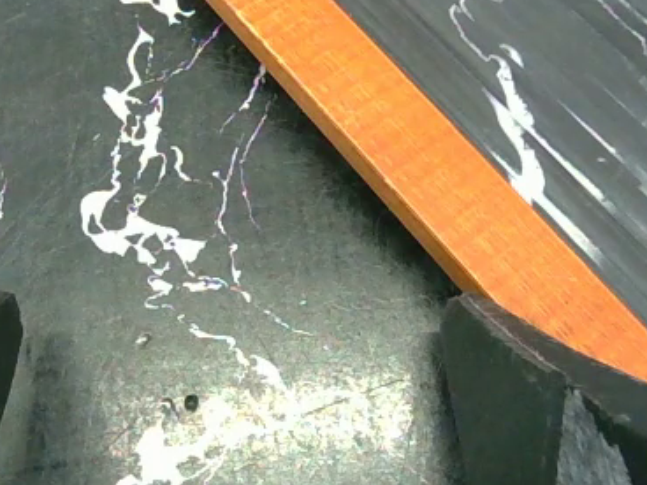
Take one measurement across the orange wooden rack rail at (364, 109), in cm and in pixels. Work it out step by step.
True size ≈ 2.2 cm
Edges: (331, 142), (403, 73)
Apparent size = √((403 − 331)² + (142 − 73)²) = 100 px
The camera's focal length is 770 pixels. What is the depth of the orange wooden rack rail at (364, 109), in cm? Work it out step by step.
Distance = focal length × true size / apparent size = 770 × 2.2 / 100 = 16.9 cm
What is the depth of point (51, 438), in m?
0.162
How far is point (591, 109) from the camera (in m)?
0.184
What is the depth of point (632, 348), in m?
0.141
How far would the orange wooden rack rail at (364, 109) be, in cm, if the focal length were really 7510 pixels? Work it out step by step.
Distance = focal length × true size / apparent size = 7510 × 2.2 / 100 = 165.2 cm
